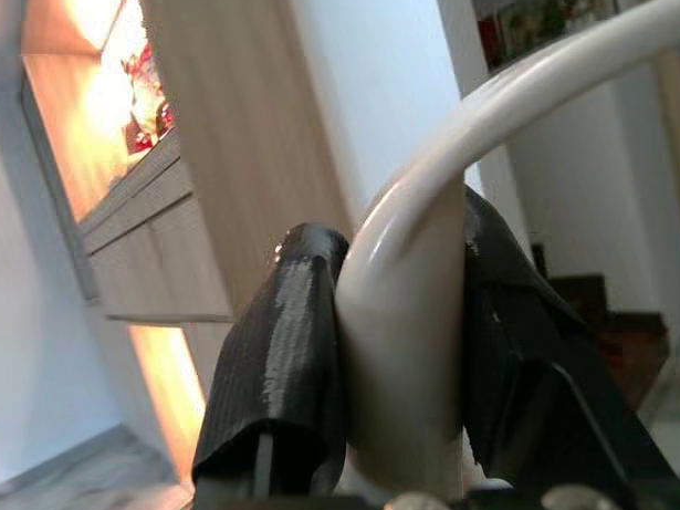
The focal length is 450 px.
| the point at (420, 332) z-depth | 0.06 m. |
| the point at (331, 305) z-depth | 0.07 m. |
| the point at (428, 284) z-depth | 0.06 m. |
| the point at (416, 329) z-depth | 0.06 m. |
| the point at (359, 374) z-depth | 0.07 m. |
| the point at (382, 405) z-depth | 0.07 m. |
